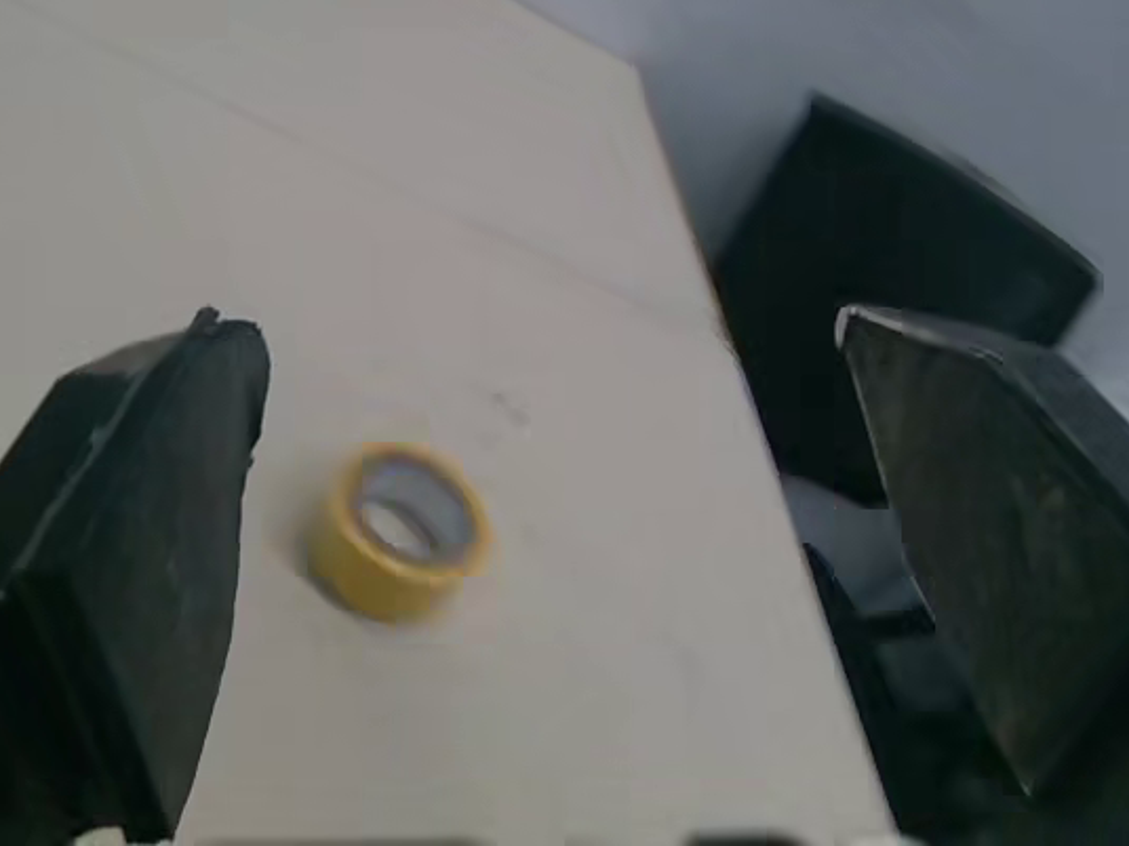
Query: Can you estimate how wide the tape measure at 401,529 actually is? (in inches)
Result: About 1.5 inches across.
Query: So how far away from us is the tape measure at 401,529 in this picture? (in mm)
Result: It's about 207 millimetres away.
